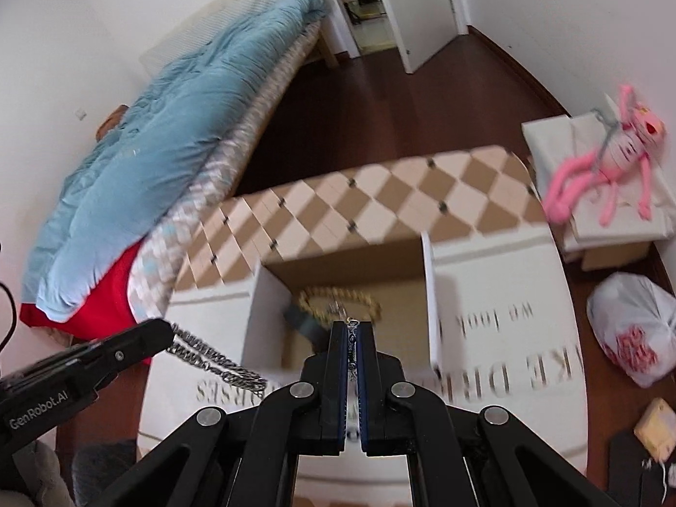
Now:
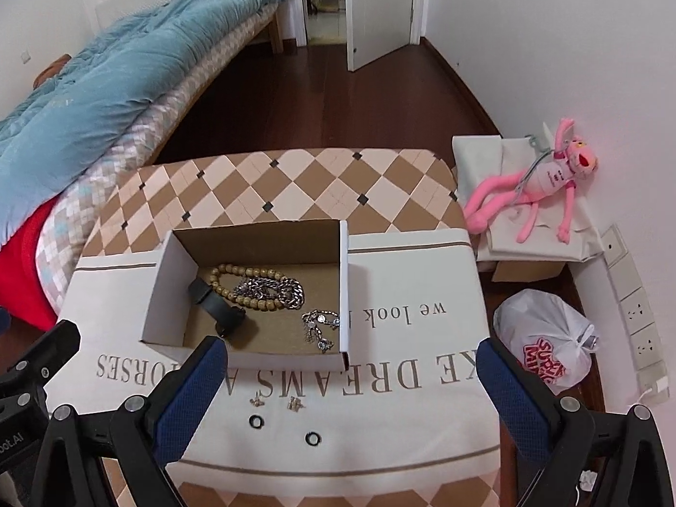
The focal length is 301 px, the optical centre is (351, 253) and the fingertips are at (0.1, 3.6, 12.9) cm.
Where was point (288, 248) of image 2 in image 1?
[374, 266]
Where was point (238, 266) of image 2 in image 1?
[328, 289]
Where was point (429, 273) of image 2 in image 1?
[514, 274]
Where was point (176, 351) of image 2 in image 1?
[276, 373]
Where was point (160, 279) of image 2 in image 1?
[254, 308]
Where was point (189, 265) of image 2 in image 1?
[282, 292]
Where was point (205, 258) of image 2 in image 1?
[295, 283]
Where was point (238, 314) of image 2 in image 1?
[332, 335]
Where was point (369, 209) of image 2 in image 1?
[449, 216]
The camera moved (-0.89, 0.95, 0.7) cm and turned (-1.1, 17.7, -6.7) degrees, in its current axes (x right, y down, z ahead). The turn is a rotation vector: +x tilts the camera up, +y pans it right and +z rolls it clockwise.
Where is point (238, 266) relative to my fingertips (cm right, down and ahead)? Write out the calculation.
In image 1: (328, 289)
Lens distortion: too large to triangulate
Depth by eye ≈ 31.4 cm
Right of the camera ≈ -12.4 cm
Down from the camera ≈ 1.4 cm
From the fingertips = (right, down, depth) - fingertips = (-12.4, 1.4, 31.4) - (0.1, 3.6, 12.9) = (-12.5, -2.2, 18.5) cm
If I closed now, would that point be between the fingertips? no
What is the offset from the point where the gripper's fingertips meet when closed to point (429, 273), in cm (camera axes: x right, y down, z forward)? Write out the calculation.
In image 1: (514, 274)
Lens distortion: too large to triangulate
Depth by eye ≈ 31.6 cm
Right of the camera ≈ 8.4 cm
Down from the camera ≈ 2.1 cm
From the fingertips = (right, down, depth) - fingertips = (8.4, 2.1, 31.6) - (0.1, 3.6, 12.9) = (8.3, -1.5, 18.7) cm
If I closed now, would that point be between the fingertips? no
